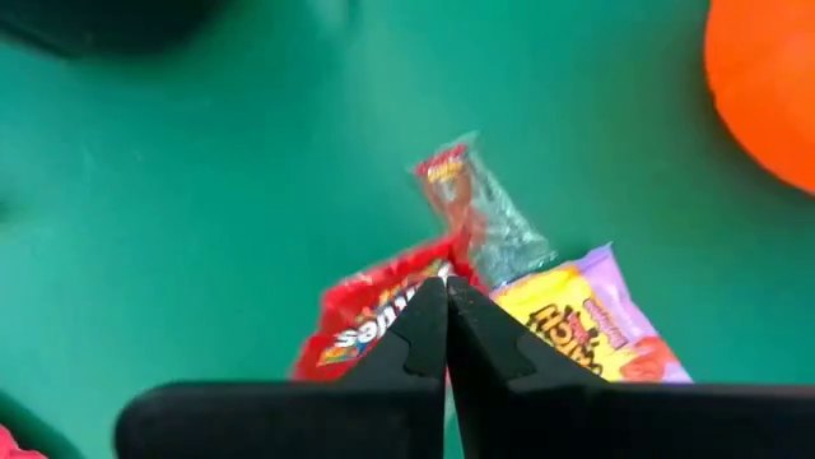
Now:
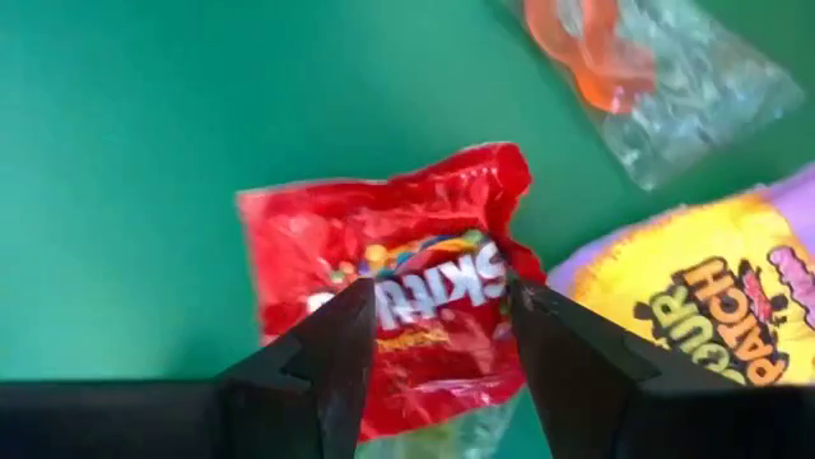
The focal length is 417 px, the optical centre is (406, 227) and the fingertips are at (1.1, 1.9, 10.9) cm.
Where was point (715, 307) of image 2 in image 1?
[553, 334]
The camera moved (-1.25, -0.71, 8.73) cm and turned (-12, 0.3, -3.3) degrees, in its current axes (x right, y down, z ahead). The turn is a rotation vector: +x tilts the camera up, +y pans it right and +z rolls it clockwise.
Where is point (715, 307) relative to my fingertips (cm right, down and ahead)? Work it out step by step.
Match in image 1: (553, 334)
Lens distortion: small
Without the rotation = (553, 334) rotated by (12, -0.3, 3.3) degrees = (542, 252)
Shift in x = 542 - 715 = -173 px
Pixels from centre = 542 - 406 = 136 px
Depth = (focal length × move right - pixels from centre × move ahead) / shift = (417 × (-1.25) - 136 × 8.73) / (-173) = (-521.25 - 1187.28) / (-173) = -1708.53 / (-173) = 9.9 cm
Right of the camera = (x - centre x) × depth / focal length = (715 - 406) × 9.9 / 417 = 7.3 cm
Down from the camera = (y - centre y) × depth / focal length = (307 - 227) × 9.9 / 417 = 1.9 cm
From the fingertips = (right, down, depth) - fingertips = (7.3, 1.9, 9.9) - (1.1, 1.9, 10.9) = (6.2, 0.0, -1.0) cm
If I closed now, would that point be between the fingertips? no
